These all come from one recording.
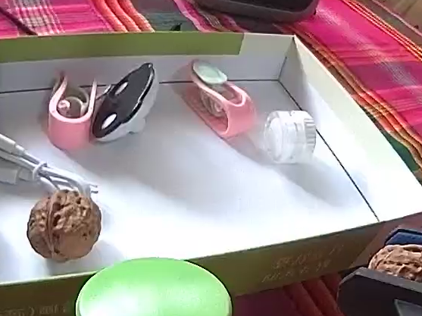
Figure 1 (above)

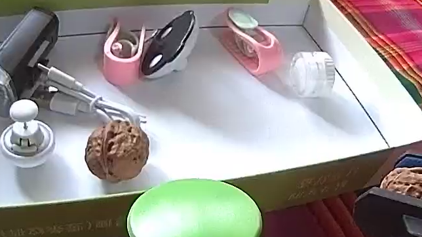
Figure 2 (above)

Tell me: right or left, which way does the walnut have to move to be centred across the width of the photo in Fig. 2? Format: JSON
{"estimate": "right"}
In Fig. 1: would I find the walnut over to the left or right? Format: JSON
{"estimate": "left"}
